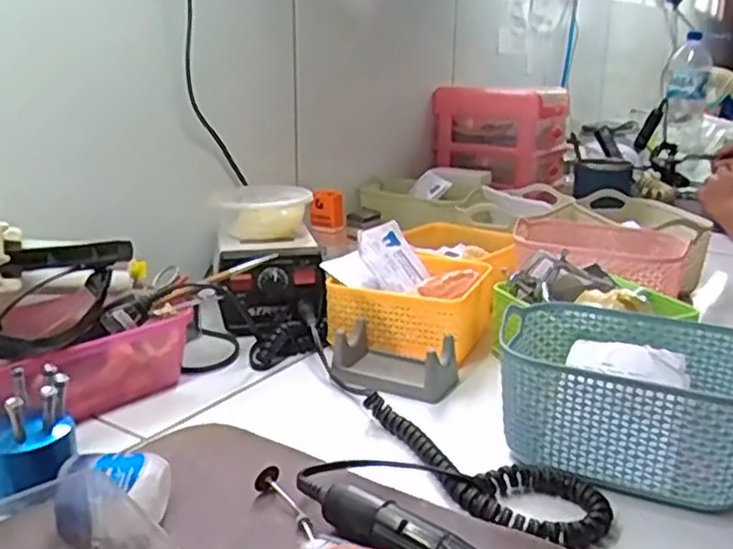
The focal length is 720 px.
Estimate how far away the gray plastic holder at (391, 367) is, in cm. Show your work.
Opposite edges: (332, 351), (458, 373)
Real size ~ 10.7 cm
Apparent size = sqrt((458 - 332)**2 + (373 - 351)**2) = 128 px
Distance = focal length * real size / apparent size = 720 * 10.7 / 128 = 60.2 cm
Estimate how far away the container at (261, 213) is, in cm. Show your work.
Opposite edges: (209, 200), (312, 200)
Real size ~ 10.9 cm
Apparent size = 312 - 209 = 103 px
Distance = focal length * real size / apparent size = 720 * 10.9 / 103 = 76.2 cm
